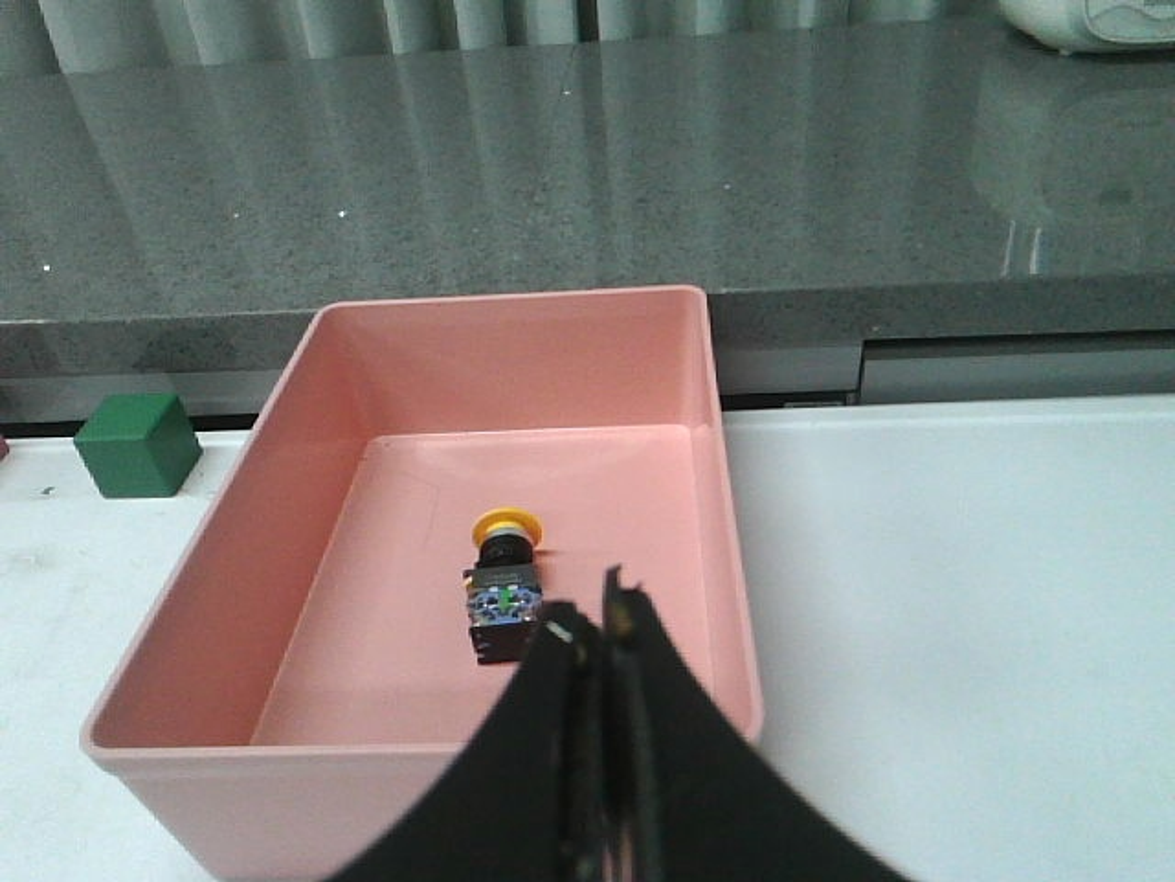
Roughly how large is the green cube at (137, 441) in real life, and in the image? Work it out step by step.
Actual size ~ 6.6 cm
Edges: (137, 394), (137, 497)
Apparent size = 497 - 394 = 103 px
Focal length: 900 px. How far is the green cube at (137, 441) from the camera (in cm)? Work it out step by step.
Distance = focal length * actual size / apparent size = 900 * 6.6 / 103 = 57.7 cm
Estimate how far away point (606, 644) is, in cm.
9.9
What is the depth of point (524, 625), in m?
0.436
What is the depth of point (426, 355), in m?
0.571
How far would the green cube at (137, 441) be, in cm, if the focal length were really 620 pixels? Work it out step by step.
Distance = focal length * actual size / apparent size = 620 * 6.6 / 103 = 39.7 cm
